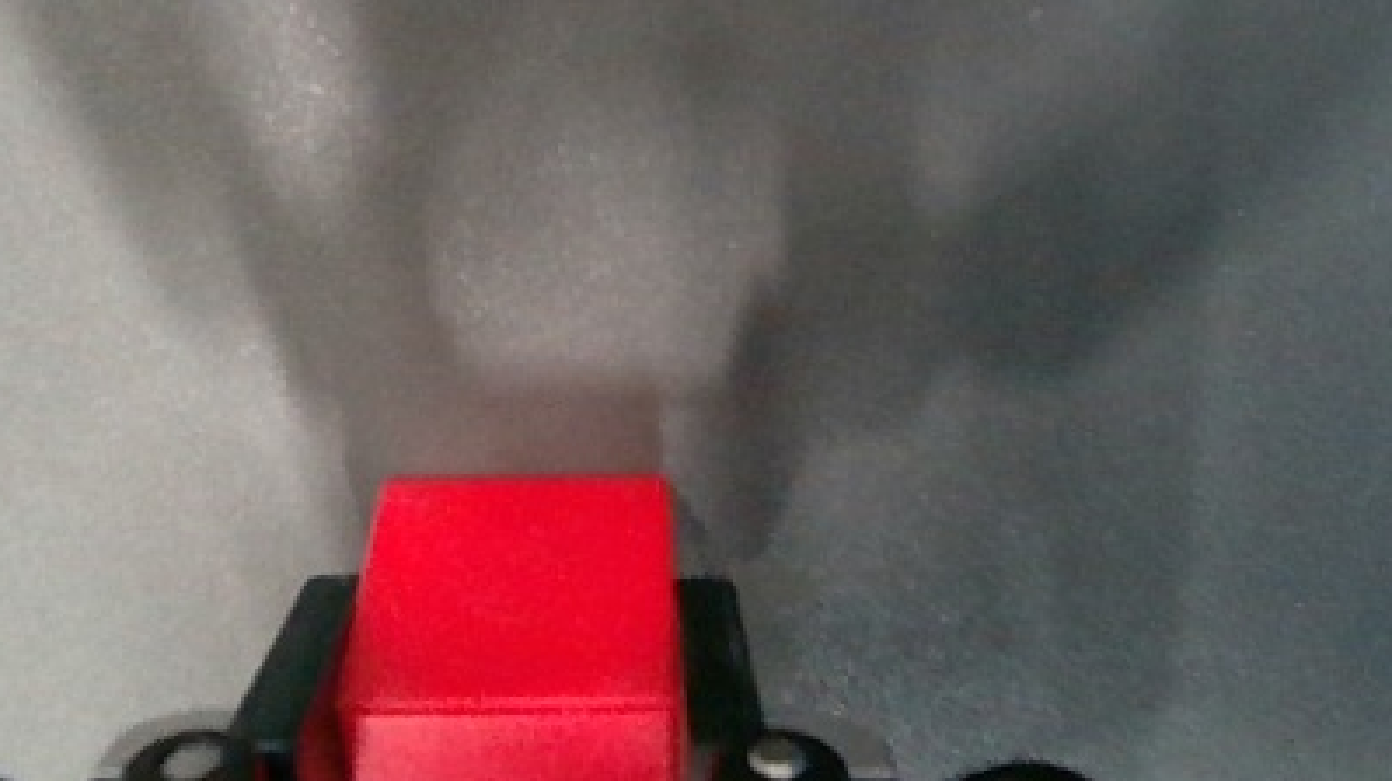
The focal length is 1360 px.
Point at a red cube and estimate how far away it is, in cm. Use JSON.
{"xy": [507, 699], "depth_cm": 12.8}
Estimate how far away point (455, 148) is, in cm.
14.0
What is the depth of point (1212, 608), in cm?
17.0
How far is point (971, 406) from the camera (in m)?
0.155
